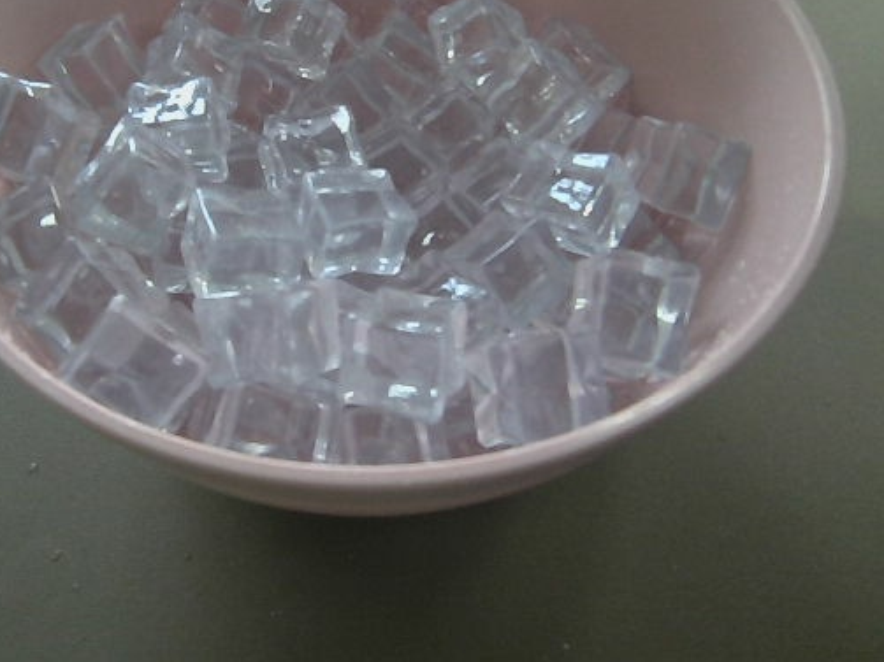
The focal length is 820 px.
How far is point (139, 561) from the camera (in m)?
0.217
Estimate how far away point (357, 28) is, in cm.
25.0
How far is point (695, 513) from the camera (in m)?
0.217
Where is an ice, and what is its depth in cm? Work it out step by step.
Position in the image: (357, 223)
Opposite edges: (301, 223), (415, 223)
Apparent size = 415 - 301 = 114 px
Real size ≈ 2.9 cm
Depth = focal length × real size / apparent size = 820 × 2.9 / 114 = 20.9 cm
